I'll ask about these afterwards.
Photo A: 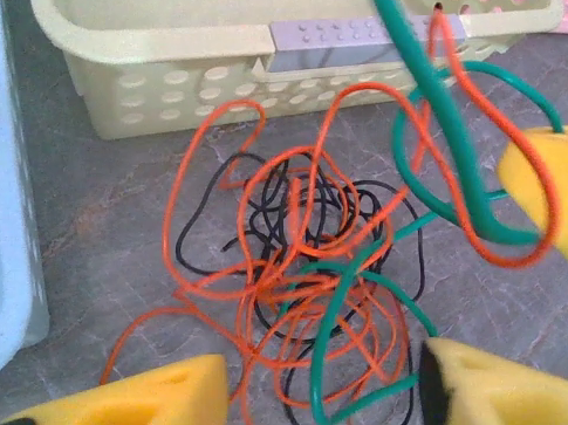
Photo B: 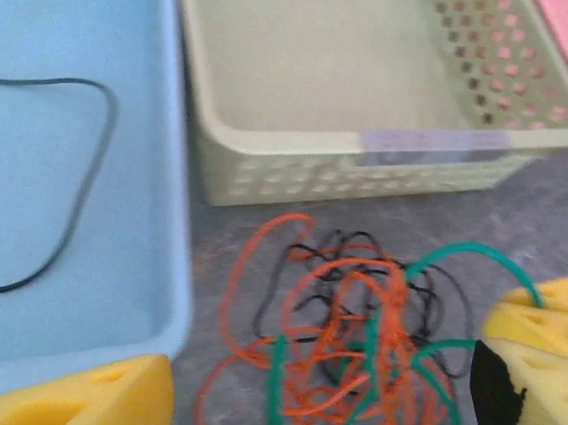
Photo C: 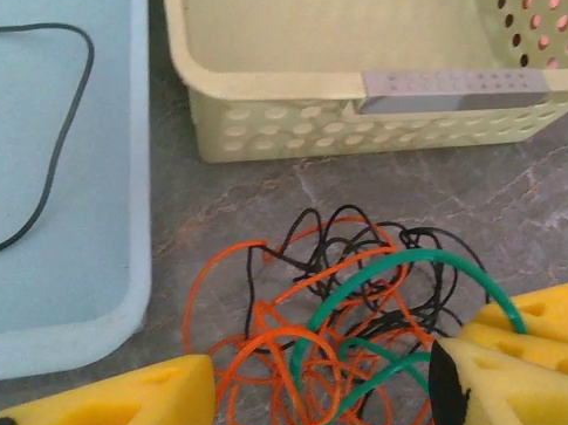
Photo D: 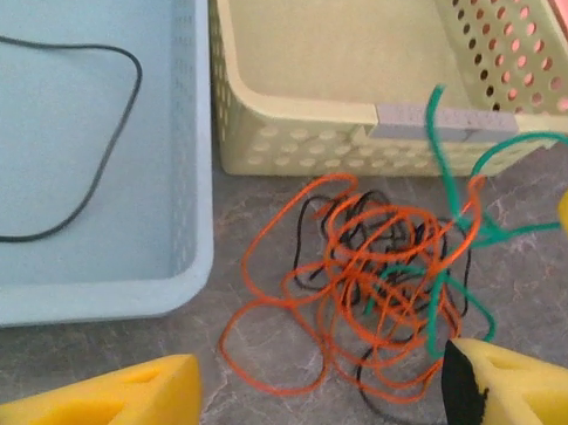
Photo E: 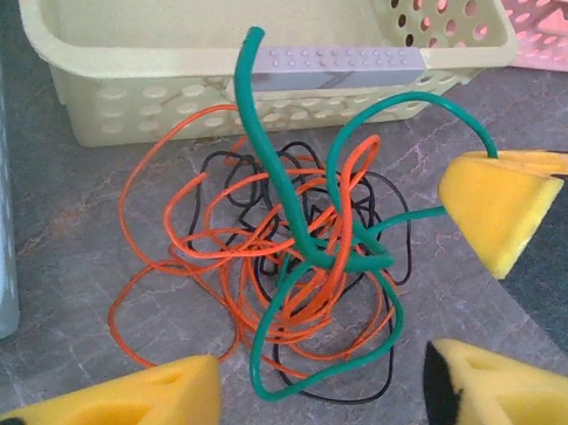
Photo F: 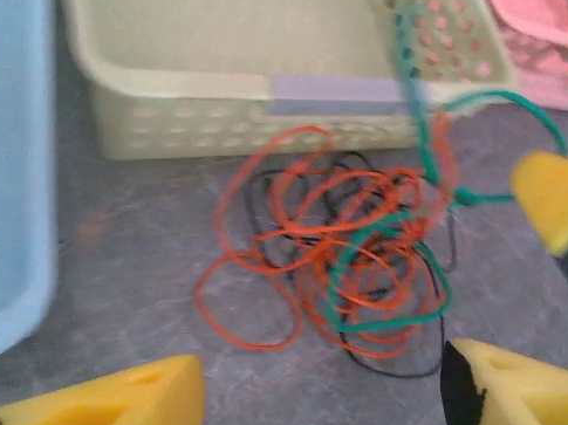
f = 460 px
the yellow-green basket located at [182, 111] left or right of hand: Left.
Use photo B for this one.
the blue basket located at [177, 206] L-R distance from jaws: Left by 49 millimetres.
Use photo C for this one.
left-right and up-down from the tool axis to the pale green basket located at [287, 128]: Left by 15 millimetres, up by 11 millimetres.
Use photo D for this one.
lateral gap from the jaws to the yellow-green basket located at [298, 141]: Left by 12 millimetres.
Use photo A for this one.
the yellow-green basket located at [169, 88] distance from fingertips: 118 millimetres.
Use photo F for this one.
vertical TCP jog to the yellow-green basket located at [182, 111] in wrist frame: Up by 21 millimetres.
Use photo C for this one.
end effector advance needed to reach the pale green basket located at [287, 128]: 122 millimetres.
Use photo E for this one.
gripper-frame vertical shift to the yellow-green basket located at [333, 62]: Up by 41 millimetres.
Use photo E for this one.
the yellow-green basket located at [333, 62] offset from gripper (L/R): Right by 4 millimetres.
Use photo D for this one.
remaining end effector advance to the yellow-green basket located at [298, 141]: 148 millimetres.
